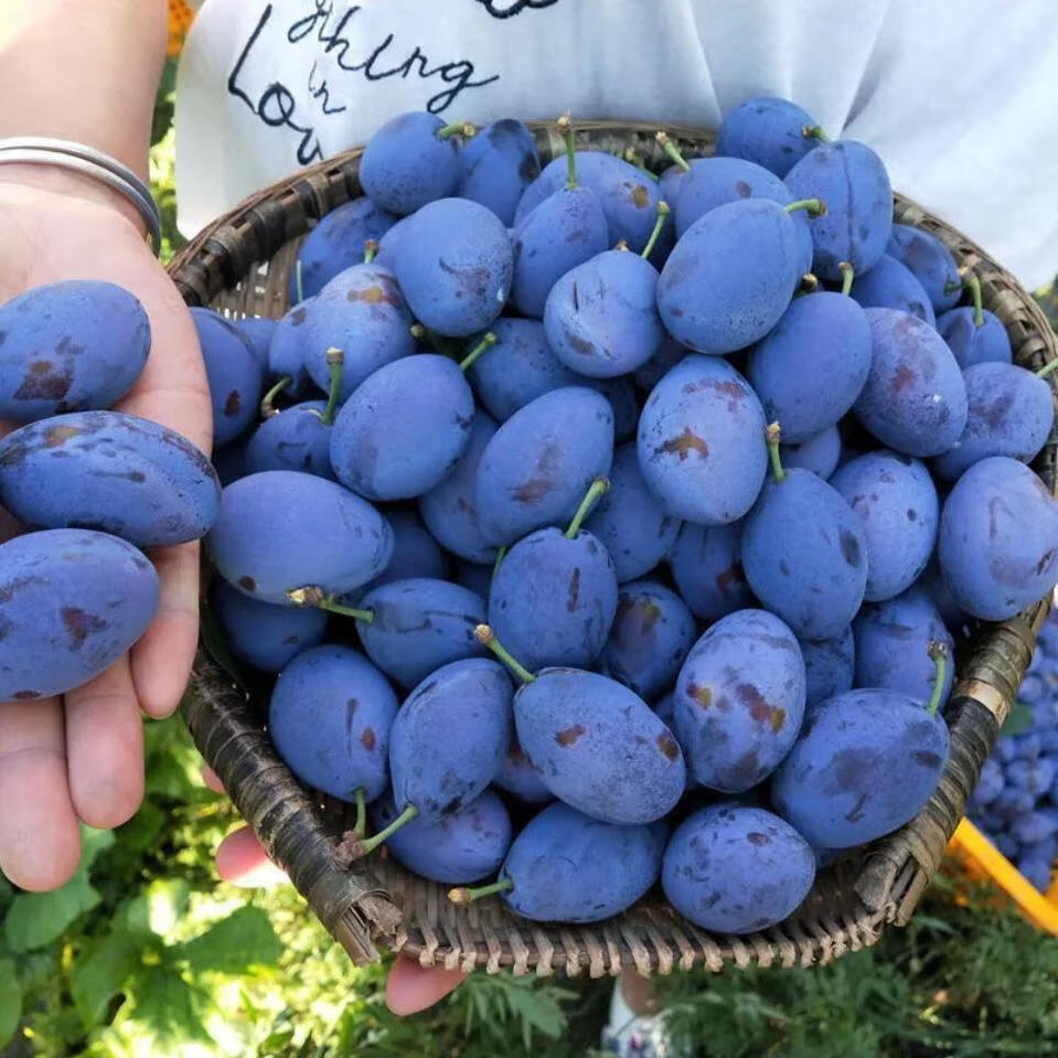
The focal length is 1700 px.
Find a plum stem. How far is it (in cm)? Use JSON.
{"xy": [327, 602], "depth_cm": 42.1}
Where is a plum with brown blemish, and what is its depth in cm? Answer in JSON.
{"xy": [575, 868], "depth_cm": 40.7}
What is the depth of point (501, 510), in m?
0.428
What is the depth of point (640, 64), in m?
0.541
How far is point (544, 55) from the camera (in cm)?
53.7
